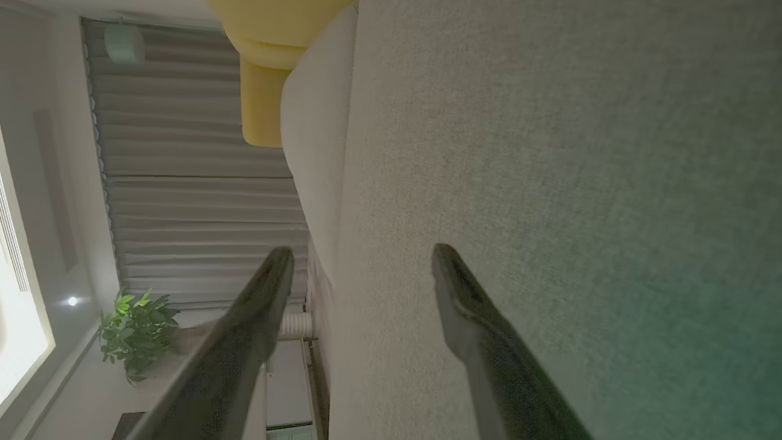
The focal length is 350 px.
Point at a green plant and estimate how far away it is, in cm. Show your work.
Pixel: (139, 326)
Endpoints: (110, 361), (166, 295)
Span in pixels = √((166 − 110)² + (361 − 295)²) = 87 px
True span ≈ 73.5 cm
Distance = focal length × true span ÷ span in pixels = 350 × 73.5 ÷ 87 = 295.7 cm
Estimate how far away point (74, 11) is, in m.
2.736
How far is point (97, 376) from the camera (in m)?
2.964
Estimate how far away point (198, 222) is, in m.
3.742
